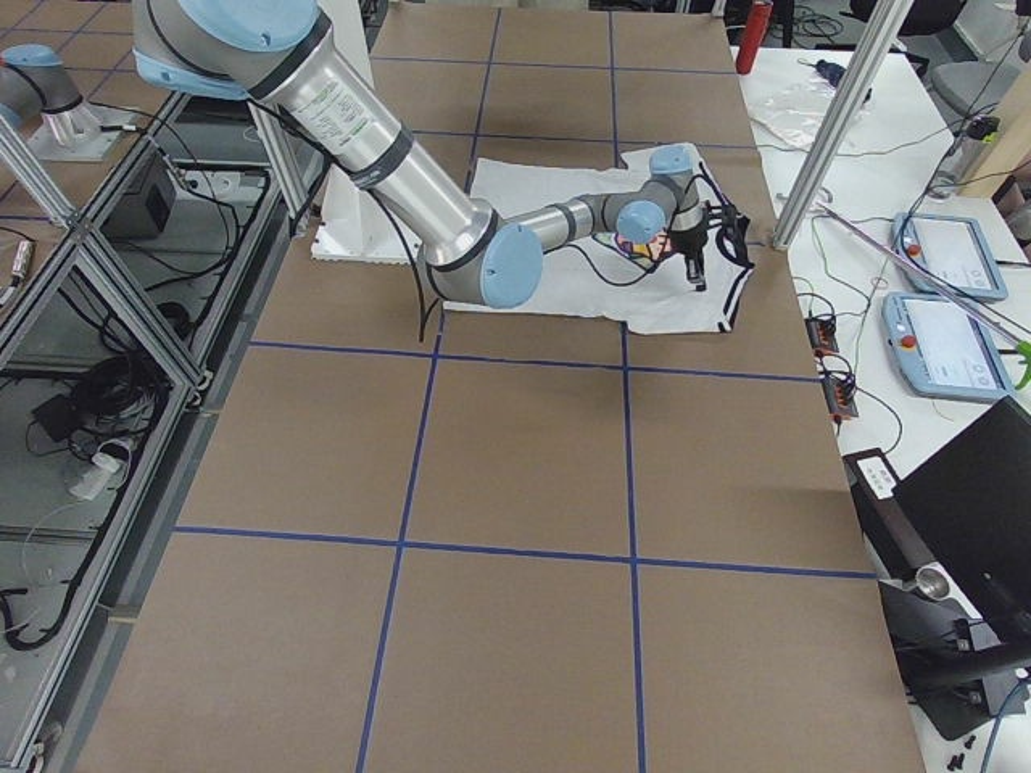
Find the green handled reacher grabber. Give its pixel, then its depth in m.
(1025, 347), 1.293 m
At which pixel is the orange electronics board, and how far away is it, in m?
(823, 337), 1.380 m
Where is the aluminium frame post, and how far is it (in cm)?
(883, 34), 101.8 cm
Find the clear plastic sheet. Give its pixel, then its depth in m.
(794, 116), 1.960 m
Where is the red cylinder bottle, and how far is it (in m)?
(757, 26), 1.976 m
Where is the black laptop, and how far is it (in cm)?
(967, 503), 87.9 cm
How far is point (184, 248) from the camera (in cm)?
247.1
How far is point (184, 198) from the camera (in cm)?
263.9
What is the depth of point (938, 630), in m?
1.001
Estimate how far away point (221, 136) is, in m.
3.208
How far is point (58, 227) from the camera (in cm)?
150.4
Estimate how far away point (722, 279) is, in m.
1.383
